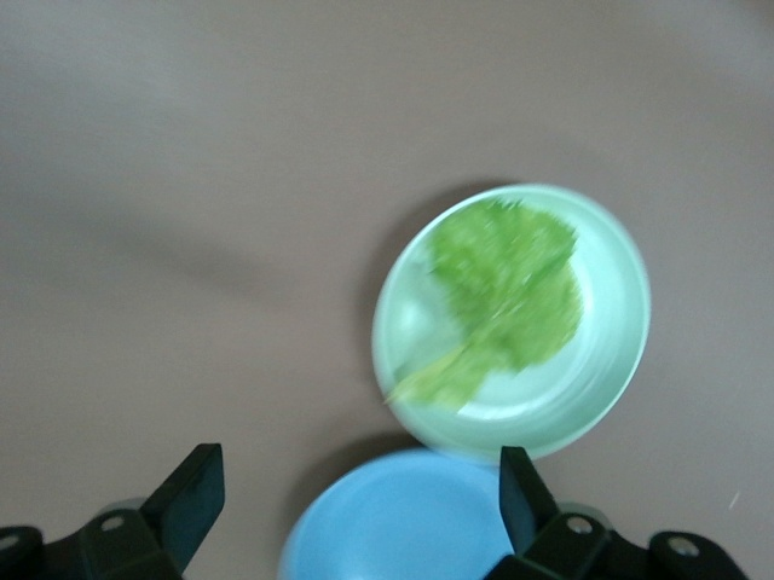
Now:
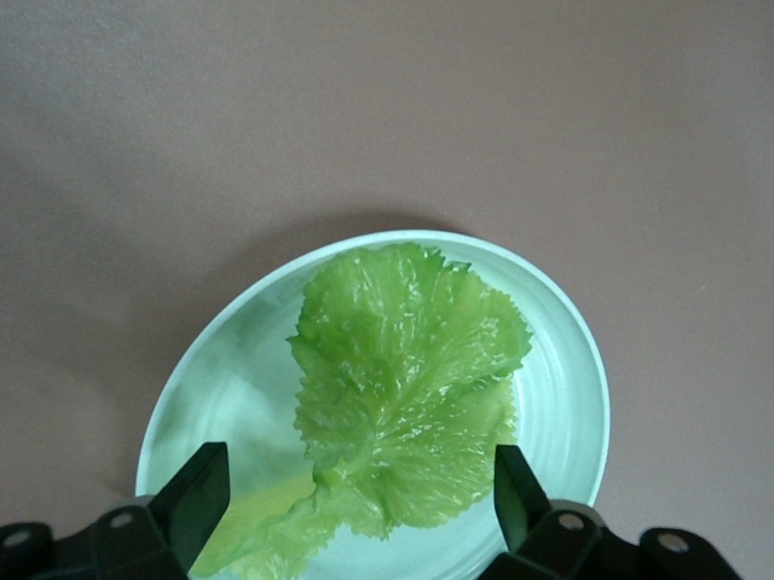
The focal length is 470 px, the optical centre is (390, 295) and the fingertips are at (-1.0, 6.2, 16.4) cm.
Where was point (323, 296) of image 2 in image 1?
[441, 245]
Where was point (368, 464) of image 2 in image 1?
[493, 333]
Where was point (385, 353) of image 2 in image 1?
[483, 267]
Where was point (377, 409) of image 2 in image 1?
[489, 300]
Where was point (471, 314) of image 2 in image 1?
[527, 230]
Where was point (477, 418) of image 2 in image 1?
[552, 292]
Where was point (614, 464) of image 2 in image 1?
[658, 291]
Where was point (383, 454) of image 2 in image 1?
[500, 326]
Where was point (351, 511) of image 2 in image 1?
[491, 360]
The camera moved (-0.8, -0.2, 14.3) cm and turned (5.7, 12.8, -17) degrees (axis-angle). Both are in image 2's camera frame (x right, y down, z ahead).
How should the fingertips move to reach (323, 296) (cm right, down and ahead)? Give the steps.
Match in image 1: (441, 245)
Lens distortion: small
Without the rotation = (441, 245) rotated by (-5.7, -12.8, 17) degrees = (342, 293)
Shift in x = 342 - 323 = 19 px
Pixels from centre = 342 - 390 = -48 px
Depth = (focal length * move right - pixels from centre * move ahead) / shift = (470 * (-0.8) - (-48) * 14.3) / 19 = (-376 - (-686.4)) / 19 = 310.4 / 19 = 16.3 cm
Right of the camera = (x - centre x) * depth / focal length = (323 - 390) * 16.3 / 470 = -2.3 cm
Down from the camera = (y - centre y) * depth / focal length = (296 - 295) * 16.3 / 470 = 0.0 cm
Offset = (right, down, depth) - fingertips = (-2.3, 0.0, 16.3) - (-1.0, 6.2, 16.4) = (-1.3, -6.2, -0.1) cm
Between the fingers? no
